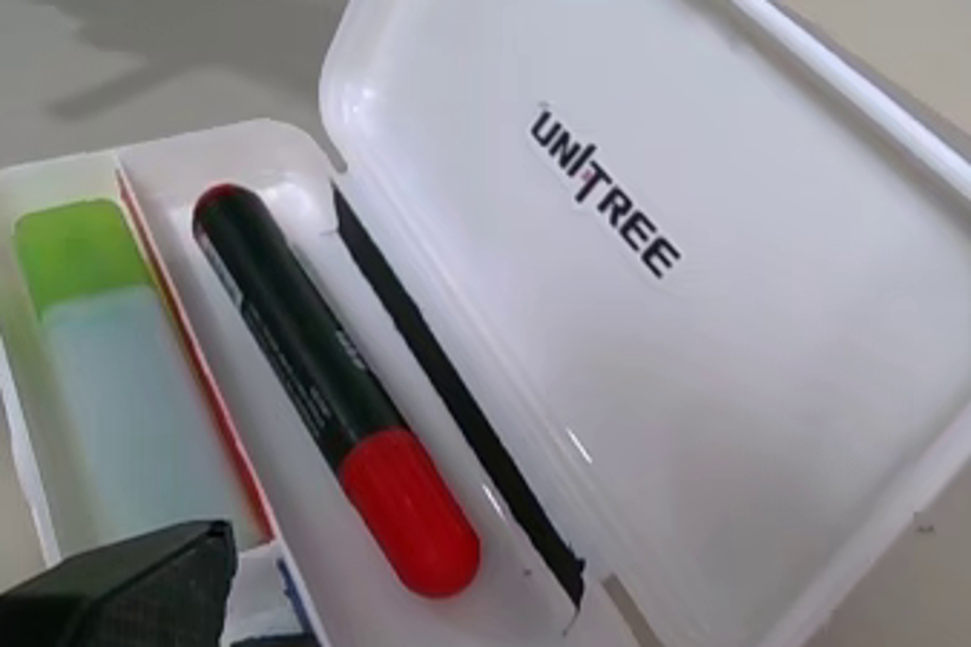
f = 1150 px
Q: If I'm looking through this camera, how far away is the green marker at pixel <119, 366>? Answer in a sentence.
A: The depth of the green marker at pixel <119, 366> is 25.8cm.
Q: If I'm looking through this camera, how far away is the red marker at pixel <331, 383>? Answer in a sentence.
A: The depth of the red marker at pixel <331, 383> is 25.3cm.
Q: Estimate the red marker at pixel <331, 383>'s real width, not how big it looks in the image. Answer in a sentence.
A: The width across the red marker at pixel <331, 383> works out to 1.9cm.
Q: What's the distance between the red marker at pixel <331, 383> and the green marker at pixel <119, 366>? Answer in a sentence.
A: Taking depth into account, the red marker at pixel <331, 383> and the green marker at pixel <119, 366> are 4.9cm apart.
